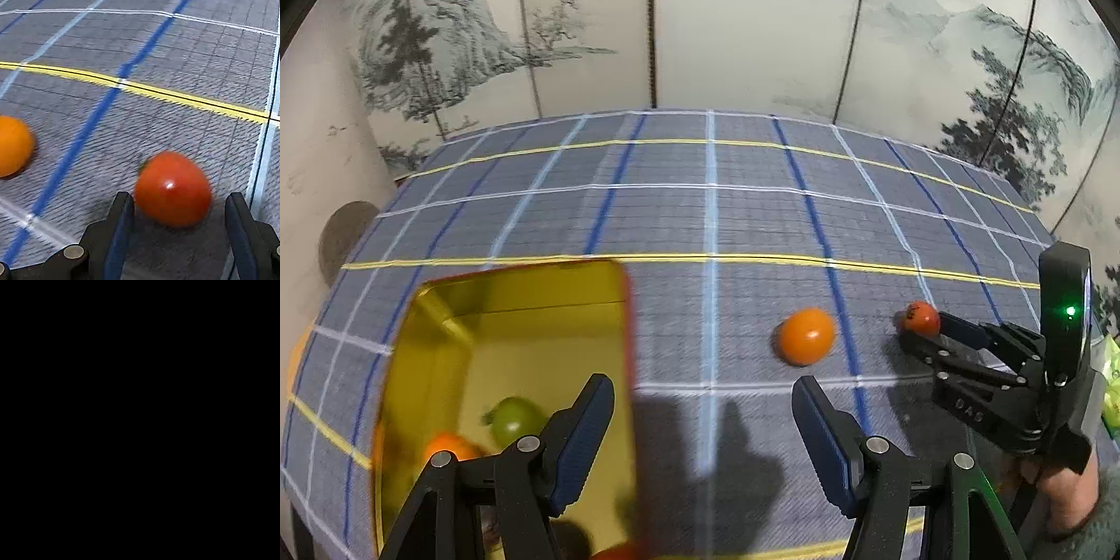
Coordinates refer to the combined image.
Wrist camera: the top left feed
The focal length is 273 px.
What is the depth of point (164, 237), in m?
0.120
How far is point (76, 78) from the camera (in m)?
0.195
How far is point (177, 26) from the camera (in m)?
0.234
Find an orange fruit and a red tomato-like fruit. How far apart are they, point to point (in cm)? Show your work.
Orange fruit: pixel (1, 144), depth ≈ 12.6 cm
Red tomato-like fruit: pixel (172, 189), depth ≈ 10.7 cm
Offset in the image plane ≈ 9.5 cm
Depth offset = 12.6 - 10.7 = 1.9 cm
Straight-line distance = sqrt(offset in the image plane^2 + depth offset^2) = sqrt(9.5^2 + 1.9^2) = 9.7 cm
